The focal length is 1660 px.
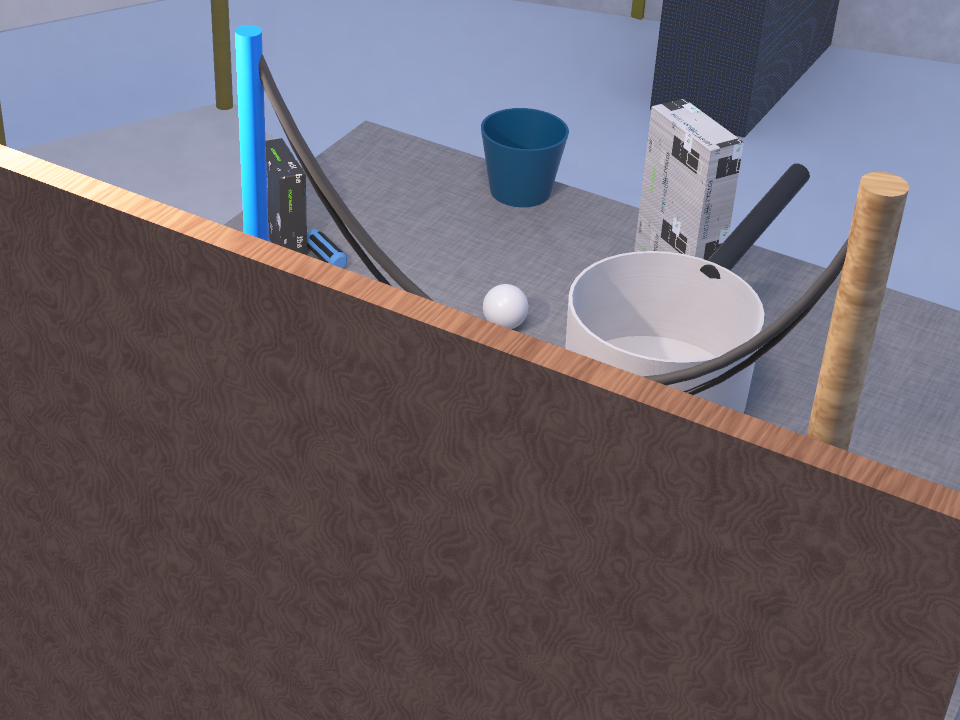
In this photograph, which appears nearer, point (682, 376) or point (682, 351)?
point (682, 376)

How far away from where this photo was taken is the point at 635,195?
347.0 cm

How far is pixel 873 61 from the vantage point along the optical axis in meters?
4.037

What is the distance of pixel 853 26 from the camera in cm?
405.4

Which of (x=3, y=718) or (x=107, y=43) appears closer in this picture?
(x=3, y=718)

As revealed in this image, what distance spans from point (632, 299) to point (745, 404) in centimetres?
14.7

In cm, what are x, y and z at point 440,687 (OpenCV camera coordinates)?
(-2.5, 20.6, 104.4)

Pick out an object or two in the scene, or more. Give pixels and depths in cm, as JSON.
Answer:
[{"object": "box", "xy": [687, 182], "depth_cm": 156.9}, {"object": "cup", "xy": [523, 167], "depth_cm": 170.5}]

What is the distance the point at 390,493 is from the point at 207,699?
303 mm

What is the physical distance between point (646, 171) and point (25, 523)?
72.2 centimetres

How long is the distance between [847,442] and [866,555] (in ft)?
0.928

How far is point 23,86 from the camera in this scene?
3727 millimetres

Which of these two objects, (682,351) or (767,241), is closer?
(682,351)

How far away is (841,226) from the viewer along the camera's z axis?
340.9 cm

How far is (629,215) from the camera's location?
1.742 metres

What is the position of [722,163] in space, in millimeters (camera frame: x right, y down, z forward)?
(225, -182, 1540)

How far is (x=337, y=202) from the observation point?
108.0cm

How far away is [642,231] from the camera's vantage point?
166.1 cm
